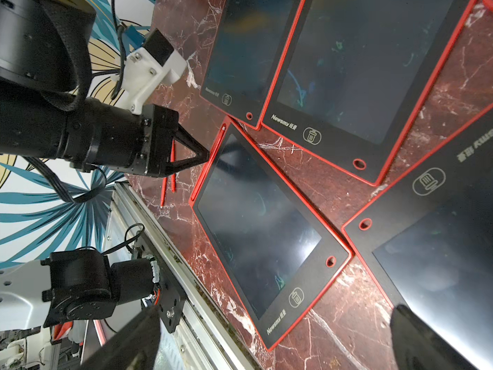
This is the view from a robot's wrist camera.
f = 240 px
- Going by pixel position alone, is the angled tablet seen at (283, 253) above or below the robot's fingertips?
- The angled tablet seen at (283, 253) appears above the robot's fingertips in the photo.
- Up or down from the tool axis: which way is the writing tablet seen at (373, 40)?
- Move the gripper up.
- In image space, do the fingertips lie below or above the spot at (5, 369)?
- In the frame, the fingertips are above the spot at (5, 369).
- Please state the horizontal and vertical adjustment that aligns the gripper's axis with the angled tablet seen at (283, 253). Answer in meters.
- You'd move 0.008 m to the right and 0.079 m down.
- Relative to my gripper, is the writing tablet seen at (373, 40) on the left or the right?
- Right, as far as I can tell.
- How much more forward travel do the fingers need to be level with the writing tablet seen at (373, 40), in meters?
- I'd say 0.153 m.
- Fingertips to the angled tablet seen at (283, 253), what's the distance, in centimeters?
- 14.5 cm from the fingertips.
